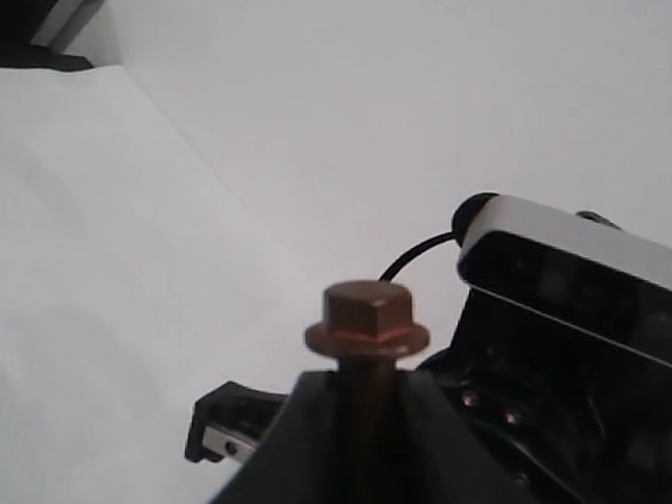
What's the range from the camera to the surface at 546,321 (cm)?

Looks like 18.9 cm.

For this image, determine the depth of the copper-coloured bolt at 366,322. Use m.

About 0.098 m.

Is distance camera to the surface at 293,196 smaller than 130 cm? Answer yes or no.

Yes.

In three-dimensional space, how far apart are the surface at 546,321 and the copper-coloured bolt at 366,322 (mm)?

Estimated: 106 mm.

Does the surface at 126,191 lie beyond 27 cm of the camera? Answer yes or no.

Yes.

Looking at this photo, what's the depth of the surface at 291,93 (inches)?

That's 28.0 in.

